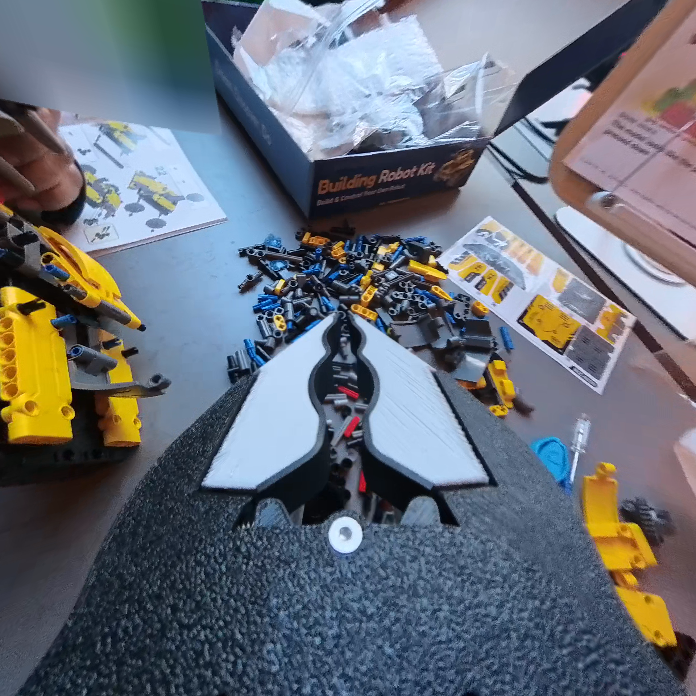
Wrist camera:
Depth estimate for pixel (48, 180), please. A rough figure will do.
Roughly 8 inches from the viewpoint.
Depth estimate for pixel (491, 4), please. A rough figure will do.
Roughly 15 inches from the viewpoint.
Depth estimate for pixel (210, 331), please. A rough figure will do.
Roughly 9 inches from the viewpoint.
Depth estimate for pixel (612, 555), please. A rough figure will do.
Roughly 7 inches from the viewpoint.
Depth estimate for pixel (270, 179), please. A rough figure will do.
Roughly 13 inches from the viewpoint.
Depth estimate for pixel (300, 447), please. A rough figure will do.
Roughly 3 inches from the viewpoint.
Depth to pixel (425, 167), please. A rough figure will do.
12 inches, roughly.
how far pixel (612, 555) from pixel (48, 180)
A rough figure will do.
Best guess: 18 inches.
